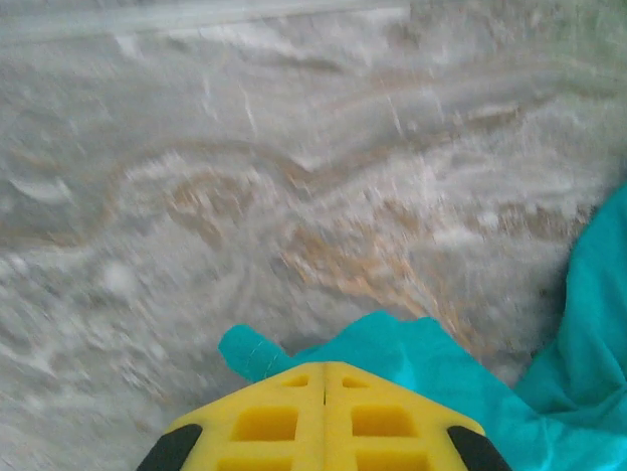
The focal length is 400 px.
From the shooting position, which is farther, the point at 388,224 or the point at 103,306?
the point at 388,224

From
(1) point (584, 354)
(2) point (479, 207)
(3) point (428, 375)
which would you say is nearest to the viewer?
(3) point (428, 375)

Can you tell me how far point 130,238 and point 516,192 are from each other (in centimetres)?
27.2

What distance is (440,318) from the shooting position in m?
0.257

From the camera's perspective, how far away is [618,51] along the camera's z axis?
36.1cm

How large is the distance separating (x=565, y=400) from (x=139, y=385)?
0.248 metres

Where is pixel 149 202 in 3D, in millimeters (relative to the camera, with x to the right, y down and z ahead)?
(-99, -20, 240)

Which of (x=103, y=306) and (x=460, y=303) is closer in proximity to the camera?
(x=103, y=306)

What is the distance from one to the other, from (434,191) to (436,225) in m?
0.026

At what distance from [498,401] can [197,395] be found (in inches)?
6.66

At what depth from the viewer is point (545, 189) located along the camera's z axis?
0.989ft

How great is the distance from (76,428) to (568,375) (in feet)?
0.935

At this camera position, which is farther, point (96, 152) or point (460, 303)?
point (460, 303)

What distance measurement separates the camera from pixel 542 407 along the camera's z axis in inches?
9.34

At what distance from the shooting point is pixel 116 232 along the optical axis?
0.758 ft

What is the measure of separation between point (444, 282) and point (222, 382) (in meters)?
0.155

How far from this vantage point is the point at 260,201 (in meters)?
0.254

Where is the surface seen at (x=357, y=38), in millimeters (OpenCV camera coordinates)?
(34, -153, 305)

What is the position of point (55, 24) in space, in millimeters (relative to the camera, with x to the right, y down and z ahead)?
(-170, -139, 260)

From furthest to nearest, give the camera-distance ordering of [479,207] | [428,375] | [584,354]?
[479,207], [584,354], [428,375]

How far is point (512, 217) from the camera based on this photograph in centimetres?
28.9

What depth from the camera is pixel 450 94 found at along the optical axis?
0.308 metres

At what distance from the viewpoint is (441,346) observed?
0.226m
